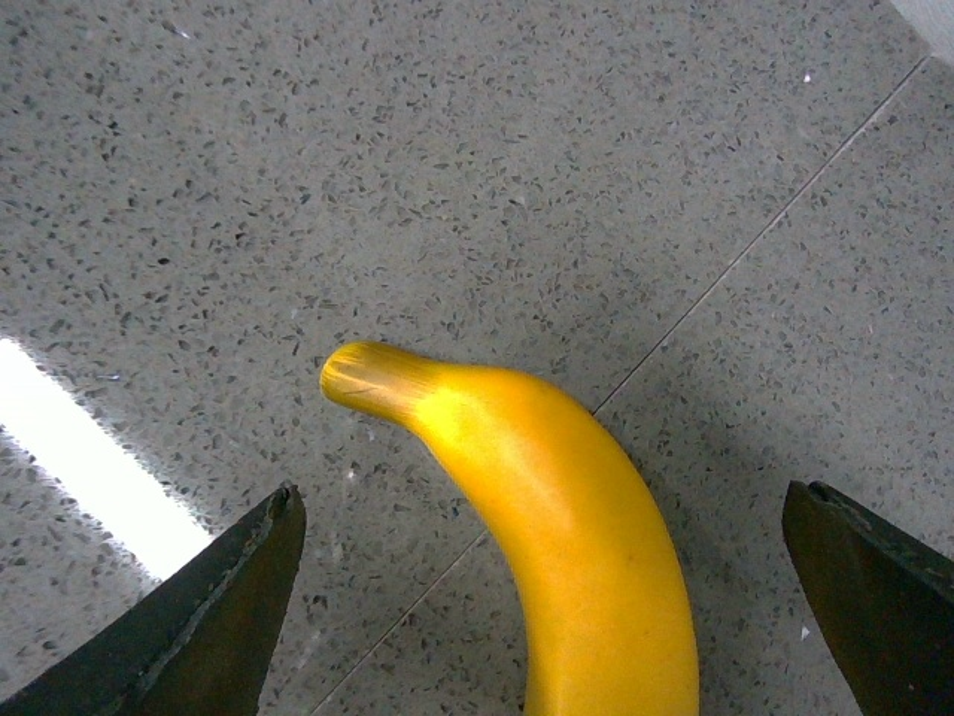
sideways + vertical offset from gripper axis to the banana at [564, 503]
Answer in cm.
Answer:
1.1 centimetres right / 2.3 centimetres down
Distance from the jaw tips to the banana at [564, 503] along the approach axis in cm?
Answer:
2.3 centimetres
